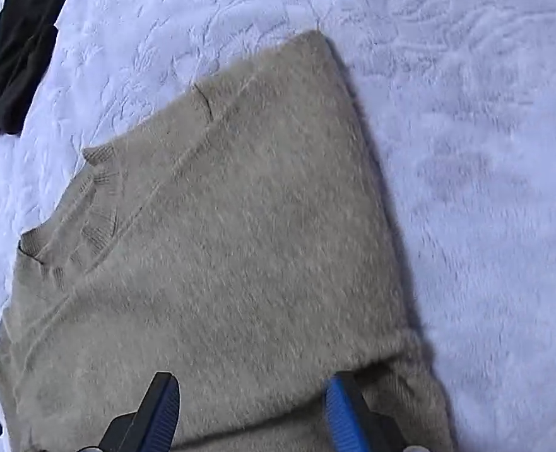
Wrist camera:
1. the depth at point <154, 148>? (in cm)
The depth is 23.9 cm.
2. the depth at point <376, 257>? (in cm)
The depth is 14.1 cm.
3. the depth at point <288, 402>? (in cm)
The depth is 15.0 cm.
